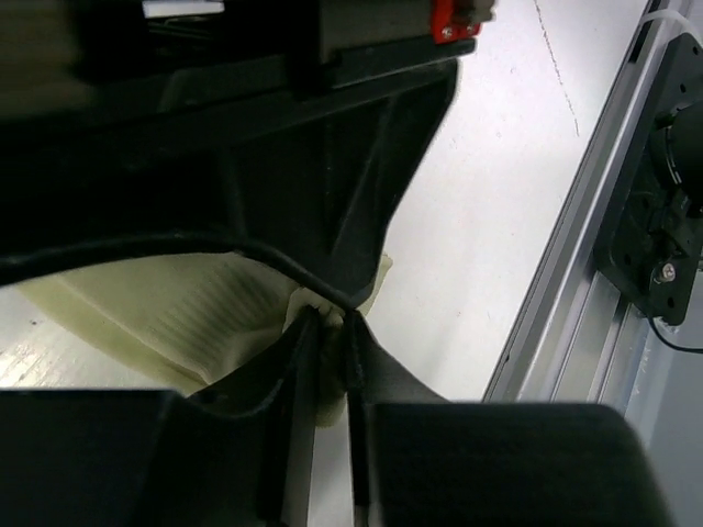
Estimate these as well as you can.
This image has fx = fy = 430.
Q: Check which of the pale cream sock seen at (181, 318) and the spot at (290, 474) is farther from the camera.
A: The pale cream sock seen at (181, 318)
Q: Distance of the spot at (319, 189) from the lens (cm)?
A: Roughly 8.9 cm
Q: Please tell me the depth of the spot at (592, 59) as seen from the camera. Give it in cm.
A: Roughly 26.0 cm
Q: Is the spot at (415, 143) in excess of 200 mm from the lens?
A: No
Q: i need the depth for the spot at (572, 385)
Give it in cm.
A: Roughly 20.7 cm
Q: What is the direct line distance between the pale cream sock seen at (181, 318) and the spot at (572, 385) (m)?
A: Roughly 0.182 m
